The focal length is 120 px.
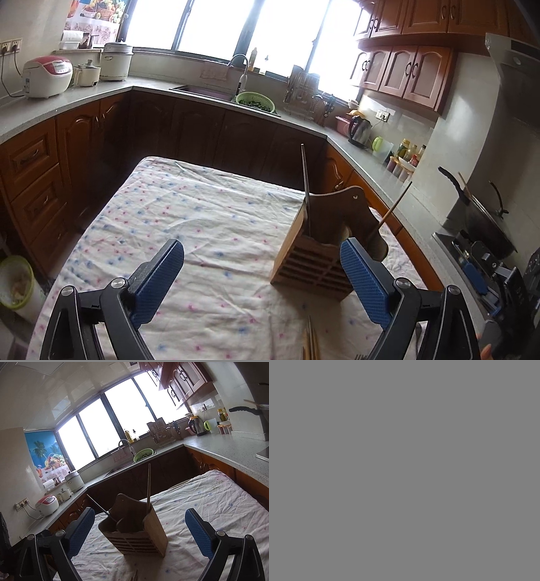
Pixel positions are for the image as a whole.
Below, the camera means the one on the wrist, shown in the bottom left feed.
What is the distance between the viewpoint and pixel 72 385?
1.24 m

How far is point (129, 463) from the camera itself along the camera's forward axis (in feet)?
5.93

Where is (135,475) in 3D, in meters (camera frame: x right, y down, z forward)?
(0.015, 0.046, 1.460)

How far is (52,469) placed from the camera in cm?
183.8

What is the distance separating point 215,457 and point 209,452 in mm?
79

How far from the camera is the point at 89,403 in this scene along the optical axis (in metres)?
1.96

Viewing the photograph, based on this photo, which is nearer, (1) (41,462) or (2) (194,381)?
(2) (194,381)

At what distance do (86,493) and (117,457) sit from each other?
0.81 m

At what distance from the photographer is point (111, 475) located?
59.39 inches

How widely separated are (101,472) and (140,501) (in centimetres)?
198.3

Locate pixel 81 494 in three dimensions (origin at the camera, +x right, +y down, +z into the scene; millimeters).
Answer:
(-716, 301, 1452)

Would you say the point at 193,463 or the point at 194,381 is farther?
the point at 193,463

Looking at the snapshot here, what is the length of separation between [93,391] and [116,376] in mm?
510

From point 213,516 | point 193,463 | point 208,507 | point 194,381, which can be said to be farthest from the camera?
point 193,463

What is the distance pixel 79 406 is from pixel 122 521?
2.53 m

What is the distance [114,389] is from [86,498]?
200.9 cm

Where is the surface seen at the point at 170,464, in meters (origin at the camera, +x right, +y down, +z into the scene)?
(0.426, -0.084, 1.346)

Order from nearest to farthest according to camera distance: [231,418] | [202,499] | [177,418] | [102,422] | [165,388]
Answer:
[202,499]
[231,418]
[165,388]
[177,418]
[102,422]

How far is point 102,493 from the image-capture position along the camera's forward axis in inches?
63.51

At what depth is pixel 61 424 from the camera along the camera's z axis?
2142mm

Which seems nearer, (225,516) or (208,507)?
(225,516)

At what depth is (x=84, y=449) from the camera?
2275 mm

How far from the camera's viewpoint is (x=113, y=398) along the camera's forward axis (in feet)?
6.29
